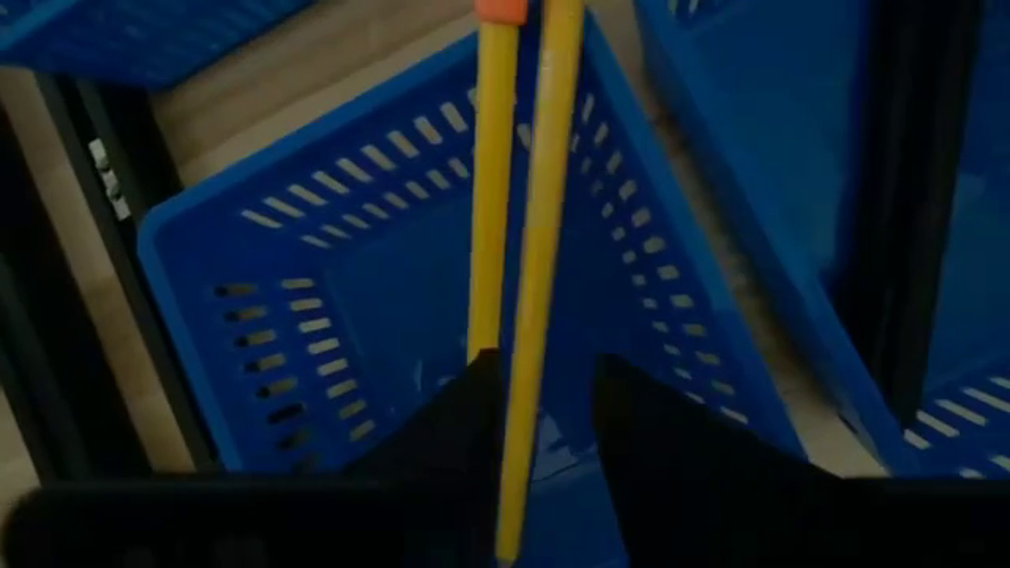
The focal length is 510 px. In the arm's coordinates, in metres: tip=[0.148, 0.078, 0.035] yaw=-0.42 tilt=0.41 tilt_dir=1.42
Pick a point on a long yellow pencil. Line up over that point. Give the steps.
Long yellow pencil: at (534, 297)
Going straight down, the gripper lands at: (559, 356)
Offset right in the image ≈ -0.005 m
Offset up in the image ≈ 0.016 m
Image right, in the arm's axes = (cos(yaw), sin(yaw)) = (cos(-0.42), sin(-0.42)) = (0.913, -0.408)
Image up, in the arm's axes = (-sin(yaw), cos(yaw)) = (0.408, 0.913)
Move = offset right × image right + offset up × image up = -0.005 × (0.913, -0.408) + 0.016 × (0.408, 0.913) = (0.002, 0.017) m
New position = tip + move = (0.148, 0.078) + (0.002, 0.017) = (0.150, 0.095) m
Distance to move = √(0.002² + 0.017²) = 0.017 m
Already lined up (within 0.02 m)? 0.017 < 0.02, so yes
